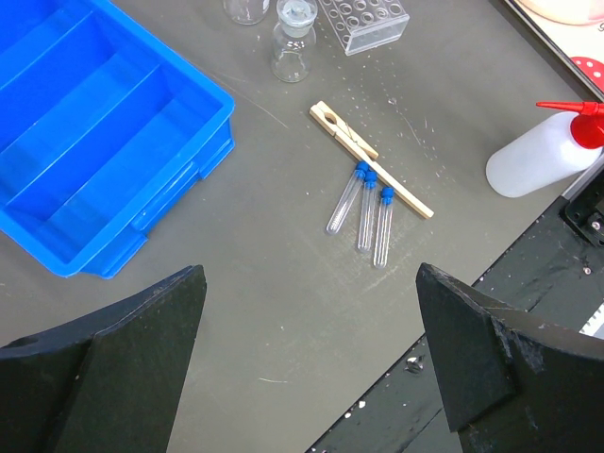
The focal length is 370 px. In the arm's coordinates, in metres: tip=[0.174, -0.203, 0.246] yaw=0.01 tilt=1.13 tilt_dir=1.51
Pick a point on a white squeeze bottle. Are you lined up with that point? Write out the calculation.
White squeeze bottle: pixel (562, 145)
Spot straight below the gripper: (282, 304)
Offset right in the picture ≈ 0.247 m
Offset up in the picture ≈ 0.135 m
Picture right, in the arm's axes = (cos(yaw), sin(yaw)) = (cos(0.01), sin(0.01)) = (1.000, 0.010)
Picture up, in the arm's axes = (-sin(yaw), cos(yaw)) = (-0.010, 1.000)
Move = offset right × picture right + offset up × picture up = 0.247 × (1.000, 0.010) + 0.135 × (-0.010, 1.000) = (0.246, 0.137) m
New position = tip + move = (0.174, -0.203) + (0.246, 0.137) = (0.420, -0.066) m
Length of the move = √(0.246² + 0.137²) = 0.282 m
Lined up (within 0.02 m)? 0.282 ≥ 0.02, so no
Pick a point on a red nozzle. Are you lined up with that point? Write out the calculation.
Red nozzle: pixel (588, 123)
Spot straight below the gripper: (282, 304)
Offset right in the picture ≈ 0.251 m
Offset up in the picture ≈ 0.143 m
Picture right, in the arm's axes = (cos(yaw), sin(yaw)) = (cos(0.01), sin(0.01)) = (1.000, 0.010)
Picture up, in the arm's axes = (-sin(yaw), cos(yaw)) = (-0.010, 1.000)
Move = offset right × picture right + offset up × picture up = 0.251 × (1.000, 0.010) + 0.143 × (-0.010, 1.000) = (0.250, 0.146) m
New position = tip + move = (0.174, -0.203) + (0.250, 0.146) = (0.424, -0.057) m
Length of the move = √(0.250² + 0.146²) = 0.290 m
Lined up (within 0.02 m)? 0.290 ≥ 0.02, so no
